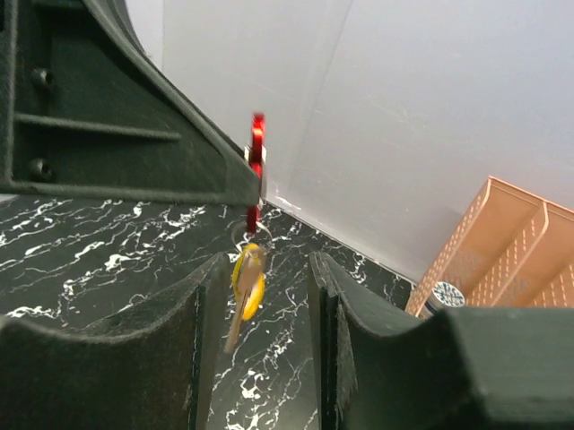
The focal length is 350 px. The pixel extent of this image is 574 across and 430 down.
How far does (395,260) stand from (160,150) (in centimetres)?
69.1

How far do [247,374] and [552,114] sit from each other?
59.0cm

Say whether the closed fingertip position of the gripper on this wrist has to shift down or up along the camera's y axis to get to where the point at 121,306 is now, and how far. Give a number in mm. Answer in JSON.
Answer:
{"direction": "down", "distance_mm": 118}

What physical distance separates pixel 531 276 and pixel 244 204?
2.000 ft

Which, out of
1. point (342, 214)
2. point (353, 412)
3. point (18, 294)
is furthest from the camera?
point (342, 214)

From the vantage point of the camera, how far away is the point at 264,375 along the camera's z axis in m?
0.50

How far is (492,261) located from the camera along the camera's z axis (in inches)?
23.14

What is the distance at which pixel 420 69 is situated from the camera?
0.59 m

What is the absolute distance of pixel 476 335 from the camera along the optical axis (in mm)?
34

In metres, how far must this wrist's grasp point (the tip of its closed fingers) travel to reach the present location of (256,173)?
0.04

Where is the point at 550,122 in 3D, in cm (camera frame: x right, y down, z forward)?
(39.8, -14.6, 52.8)

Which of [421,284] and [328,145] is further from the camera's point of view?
[328,145]

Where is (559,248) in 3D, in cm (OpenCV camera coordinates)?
(41.3, 4.6, 53.0)

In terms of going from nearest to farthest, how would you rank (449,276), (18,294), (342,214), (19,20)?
1. (19,20)
2. (18,294)
3. (449,276)
4. (342,214)

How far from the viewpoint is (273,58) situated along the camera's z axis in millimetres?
709

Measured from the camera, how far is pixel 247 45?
72.3 centimetres

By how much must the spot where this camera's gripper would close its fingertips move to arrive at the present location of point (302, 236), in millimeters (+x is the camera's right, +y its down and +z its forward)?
(40, 23, 609)

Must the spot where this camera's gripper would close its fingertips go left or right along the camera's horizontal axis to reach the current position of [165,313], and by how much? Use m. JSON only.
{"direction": "left", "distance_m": 0.020}

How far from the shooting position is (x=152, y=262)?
2.007ft

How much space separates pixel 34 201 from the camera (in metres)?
0.66

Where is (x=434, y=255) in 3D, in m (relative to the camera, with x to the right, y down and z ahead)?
(0.297, 0.076, 0.711)

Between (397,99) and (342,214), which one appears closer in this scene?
(397,99)

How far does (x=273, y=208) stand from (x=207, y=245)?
0.20 metres

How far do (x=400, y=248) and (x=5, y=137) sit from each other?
2.359 ft

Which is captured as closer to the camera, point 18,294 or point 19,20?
point 19,20

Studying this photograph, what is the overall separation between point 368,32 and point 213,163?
0.58 meters

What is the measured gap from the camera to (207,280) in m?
0.11
